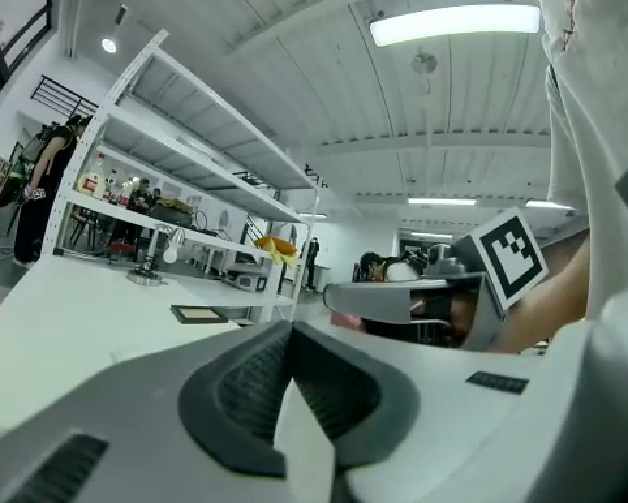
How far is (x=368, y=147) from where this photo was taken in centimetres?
238.8

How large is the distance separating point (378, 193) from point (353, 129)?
206.8 cm

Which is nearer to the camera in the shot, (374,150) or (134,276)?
(134,276)

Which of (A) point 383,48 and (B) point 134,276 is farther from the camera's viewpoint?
(A) point 383,48

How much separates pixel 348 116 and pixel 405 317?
8.281ft

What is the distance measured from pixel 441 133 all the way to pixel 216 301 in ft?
9.49

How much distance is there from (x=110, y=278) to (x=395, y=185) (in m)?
4.10

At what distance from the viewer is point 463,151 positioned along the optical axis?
2141mm

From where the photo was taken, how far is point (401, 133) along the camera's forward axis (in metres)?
2.14

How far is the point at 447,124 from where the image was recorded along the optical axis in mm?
1783

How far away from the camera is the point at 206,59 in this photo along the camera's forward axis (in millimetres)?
1114

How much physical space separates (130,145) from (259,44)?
126.5 cm

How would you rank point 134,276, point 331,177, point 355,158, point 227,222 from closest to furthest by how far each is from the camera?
point 134,276 < point 355,158 < point 331,177 < point 227,222

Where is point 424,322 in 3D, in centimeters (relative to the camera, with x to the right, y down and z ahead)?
(7.9, 5.2, 13.4)

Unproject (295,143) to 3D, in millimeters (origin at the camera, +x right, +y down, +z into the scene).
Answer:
(-235, -1454, 2401)

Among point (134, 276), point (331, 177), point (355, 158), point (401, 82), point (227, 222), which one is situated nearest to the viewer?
point (134, 276)

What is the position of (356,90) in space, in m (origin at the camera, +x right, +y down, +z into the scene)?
(0.483, -1.617, 1.604)

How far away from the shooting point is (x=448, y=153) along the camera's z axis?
7.379 ft

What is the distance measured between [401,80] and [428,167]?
4.580ft

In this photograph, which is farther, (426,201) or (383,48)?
(426,201)

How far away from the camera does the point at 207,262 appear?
3.64 m

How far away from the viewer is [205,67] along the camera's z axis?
119.1 cm

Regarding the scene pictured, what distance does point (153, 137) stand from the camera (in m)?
0.61
